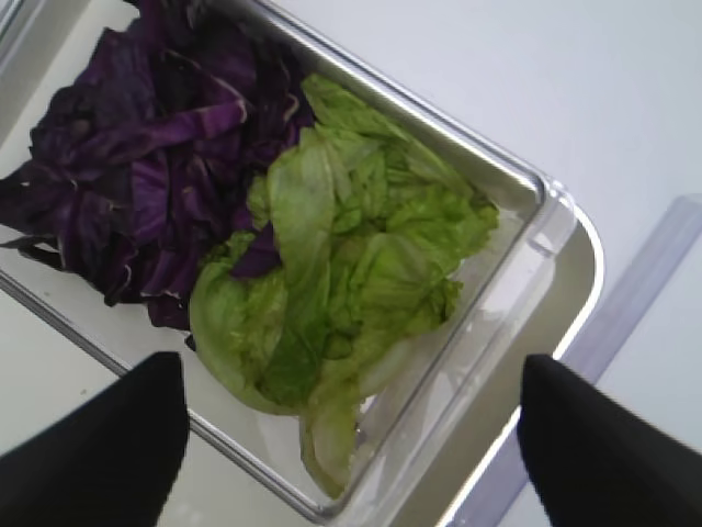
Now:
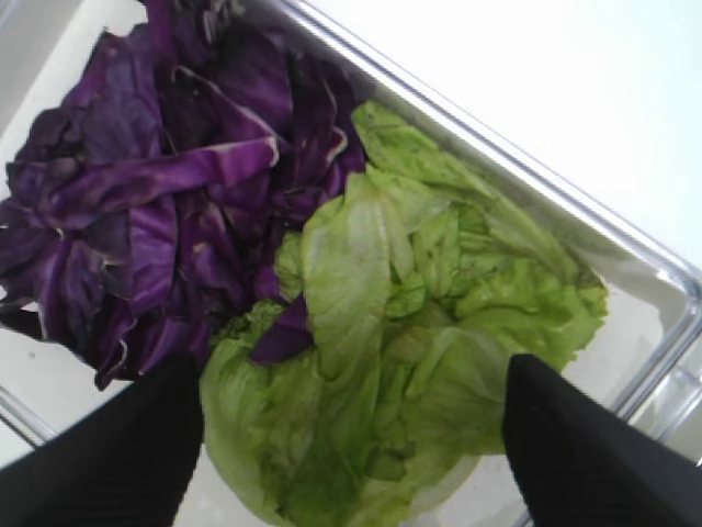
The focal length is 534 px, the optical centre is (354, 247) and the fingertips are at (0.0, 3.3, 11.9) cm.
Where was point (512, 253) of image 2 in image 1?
[426, 183]
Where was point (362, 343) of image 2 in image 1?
[316, 252]
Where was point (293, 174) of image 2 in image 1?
[258, 129]
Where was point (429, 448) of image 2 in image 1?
[370, 332]
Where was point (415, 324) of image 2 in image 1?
[355, 235]
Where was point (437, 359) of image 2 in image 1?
[372, 258]
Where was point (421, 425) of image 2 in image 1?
[363, 311]
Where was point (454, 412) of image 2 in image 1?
[386, 299]
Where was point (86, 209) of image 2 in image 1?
[96, 162]
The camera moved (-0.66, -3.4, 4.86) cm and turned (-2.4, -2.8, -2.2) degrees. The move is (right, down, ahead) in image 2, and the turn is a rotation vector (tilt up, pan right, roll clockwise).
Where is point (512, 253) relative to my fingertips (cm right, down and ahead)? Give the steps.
Same point in image 1: (426, 183)
Lens distortion: small
With the camera's turn undone = (426, 183) rotated by (2.4, 2.8, 2.2) degrees = (456, 163)
Shift in y = 163 - 253 = -90 px
Pixels from centre = 163 - 247 = -84 px
Depth = (focal length * move down - pixels from centre * move ahead) / shift = (534 * (-3.4) - (-84) * 4.86) / (-90) = (-1815.6 - (-408.24)) / (-90) = -1407.36 / (-90) = 15.6 cm
Right of the camera = (x - centre x) * depth / focal length = (512 - 354) * 15.6 / 534 = 4.6 cm
Down from the camera = (y - centre y) * depth / focal length = (253 - 247) * 15.6 / 534 = 0.2 cm
Offset = (right, down, depth) - fingertips = (4.6, 0.2, 15.6) - (0.0, 3.3, 11.9) = (4.6, -3.1, 3.7) cm
Between the fingers? no
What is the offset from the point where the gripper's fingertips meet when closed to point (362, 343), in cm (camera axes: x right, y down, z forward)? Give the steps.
Same point in image 1: (316, 252)
Lens distortion: small
With the camera's turn undone = (316, 252) rotated by (2.4, 2.8, 2.2) degrees = (342, 229)
Shift in y = 229 - 343 = -114 px
Pixels from centre = 229 - 247 = -18 px
Depth = (focal length * move down - pixels from centre * move ahead) / shift = (534 * (-3.4) - (-18) * 4.86) / (-114) = (-1815.6 - (-87.48)) / (-114) = -1728.12 / (-114) = 15.2 cm
Right of the camera = (x - centre x) * depth / focal length = (362 - 354) * 15.2 / 534 = 0.2 cm
Down from the camera = (y - centre y) * depth / focal length = (343 - 247) * 15.2 / 534 = 2.7 cm
Offset = (right, down, depth) - fingertips = (0.2, 2.7, 15.2) - (0.0, 3.3, 11.9) = (0.2, -0.6, 3.3) cm
Between the fingers? no
